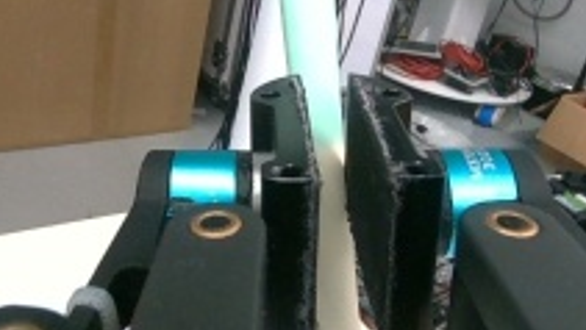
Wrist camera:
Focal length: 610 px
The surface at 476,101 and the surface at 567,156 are 0.5m apart.
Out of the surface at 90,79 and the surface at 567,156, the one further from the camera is the surface at 567,156.
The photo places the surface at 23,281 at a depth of 0.6m.
